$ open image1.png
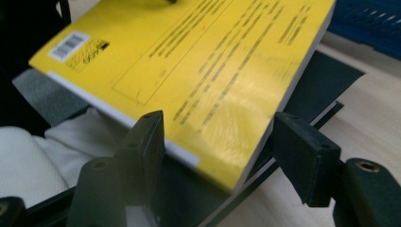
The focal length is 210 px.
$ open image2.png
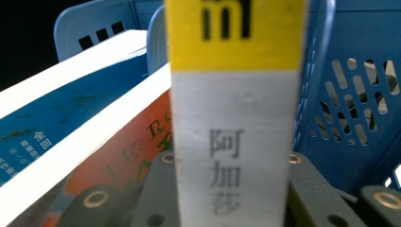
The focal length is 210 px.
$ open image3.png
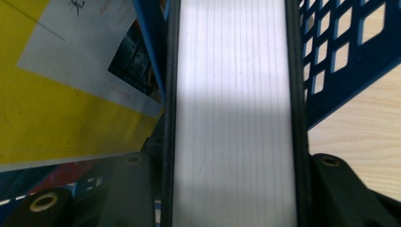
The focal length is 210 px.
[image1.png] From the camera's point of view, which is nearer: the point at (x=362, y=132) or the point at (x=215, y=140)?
That would be the point at (x=215, y=140).
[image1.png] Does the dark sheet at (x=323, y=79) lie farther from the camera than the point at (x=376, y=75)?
No
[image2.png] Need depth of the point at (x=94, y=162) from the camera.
Around 3.0 in.
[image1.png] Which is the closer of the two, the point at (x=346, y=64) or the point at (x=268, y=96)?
The point at (x=268, y=96) is closer.
